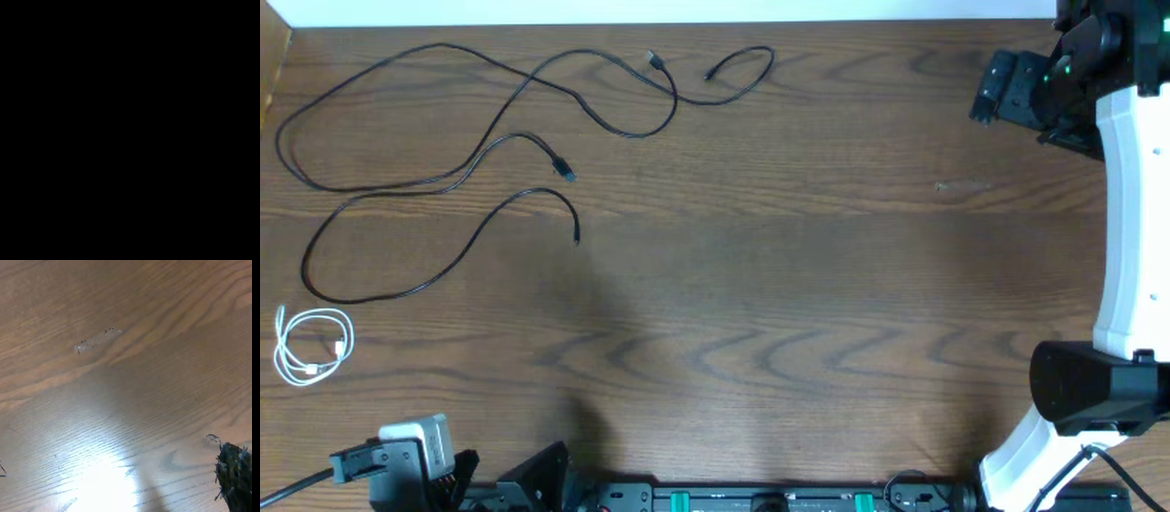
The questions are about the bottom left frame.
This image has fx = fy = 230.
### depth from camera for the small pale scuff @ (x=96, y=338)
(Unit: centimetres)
About 37.1 centimeters.

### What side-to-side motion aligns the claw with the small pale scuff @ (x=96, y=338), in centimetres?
0.7 centimeters left.

